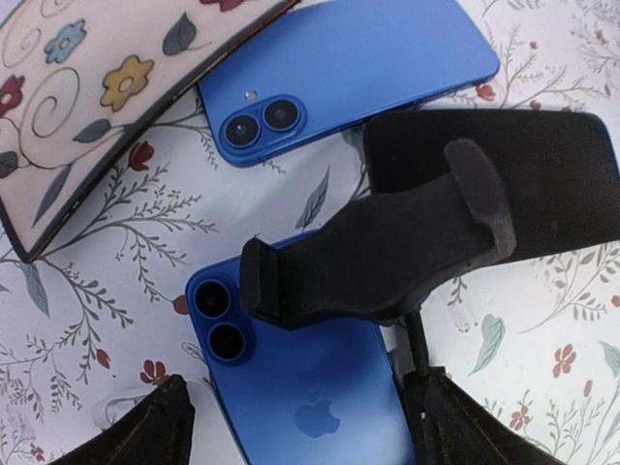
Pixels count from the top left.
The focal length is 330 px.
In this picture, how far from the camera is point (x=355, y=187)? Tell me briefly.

Roughly 13.7 cm from the viewpoint.

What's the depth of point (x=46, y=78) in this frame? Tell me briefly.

Approximately 14.8 cm.

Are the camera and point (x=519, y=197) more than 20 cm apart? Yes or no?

no

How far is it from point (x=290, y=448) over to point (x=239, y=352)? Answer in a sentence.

My estimate is 4.8 cm.

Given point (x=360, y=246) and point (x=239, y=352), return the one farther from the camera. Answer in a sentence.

The more distant is point (x=239, y=352).

